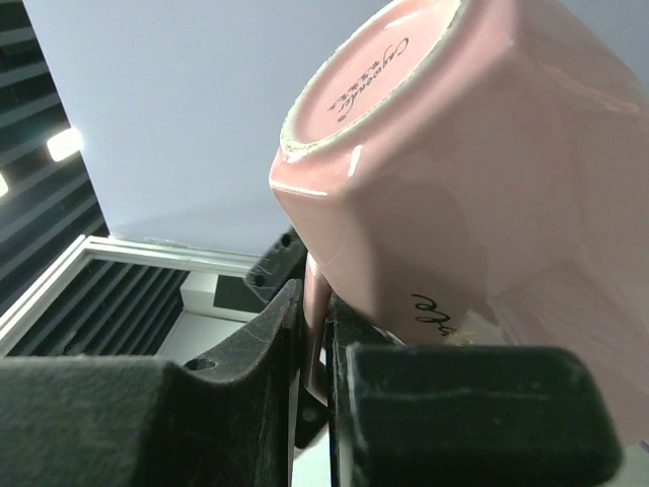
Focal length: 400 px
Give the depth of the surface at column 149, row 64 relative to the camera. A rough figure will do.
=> Approximately 0.56 m.
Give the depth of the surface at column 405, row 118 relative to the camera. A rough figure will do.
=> Approximately 0.08 m.
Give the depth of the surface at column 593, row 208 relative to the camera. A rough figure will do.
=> Approximately 0.09 m.
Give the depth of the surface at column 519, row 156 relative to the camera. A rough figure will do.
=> Approximately 0.08 m.
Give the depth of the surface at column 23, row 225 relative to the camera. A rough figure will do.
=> Approximately 2.19 m.
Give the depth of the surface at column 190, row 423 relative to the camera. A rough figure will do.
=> Approximately 0.03 m.
